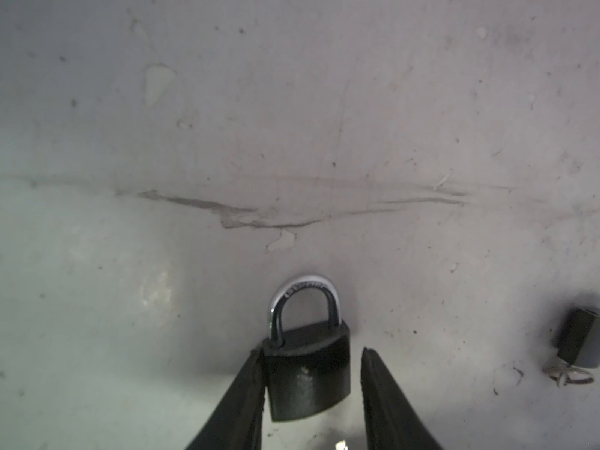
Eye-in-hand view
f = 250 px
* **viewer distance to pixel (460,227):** 10 cm.
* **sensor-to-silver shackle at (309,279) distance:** 9 cm.
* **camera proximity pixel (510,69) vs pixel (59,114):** Pixel (59,114).
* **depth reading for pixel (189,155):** 8 cm.
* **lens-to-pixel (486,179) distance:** 10 cm.
